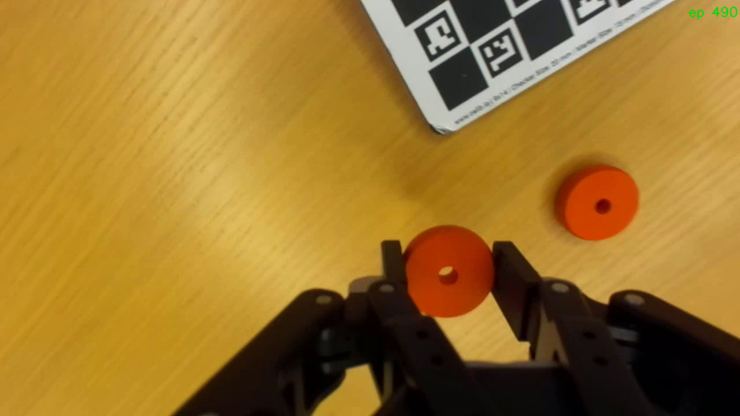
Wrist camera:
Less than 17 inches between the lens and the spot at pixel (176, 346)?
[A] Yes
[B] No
[A] Yes
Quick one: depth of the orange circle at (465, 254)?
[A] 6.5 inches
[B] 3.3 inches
[A] 6.5 inches
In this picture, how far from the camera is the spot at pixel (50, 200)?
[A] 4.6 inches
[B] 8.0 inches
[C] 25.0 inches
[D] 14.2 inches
[B] 8.0 inches
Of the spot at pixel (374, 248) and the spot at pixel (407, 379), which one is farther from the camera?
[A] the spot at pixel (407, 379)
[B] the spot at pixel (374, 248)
[B] the spot at pixel (374, 248)
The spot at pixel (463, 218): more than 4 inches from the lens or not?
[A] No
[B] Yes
[B] Yes
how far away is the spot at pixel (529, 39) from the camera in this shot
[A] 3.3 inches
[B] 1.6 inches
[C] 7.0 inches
[C] 7.0 inches
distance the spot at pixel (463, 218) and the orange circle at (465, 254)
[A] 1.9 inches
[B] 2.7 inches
[A] 1.9 inches
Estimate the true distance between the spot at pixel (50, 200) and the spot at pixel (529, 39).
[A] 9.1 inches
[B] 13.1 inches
[A] 9.1 inches
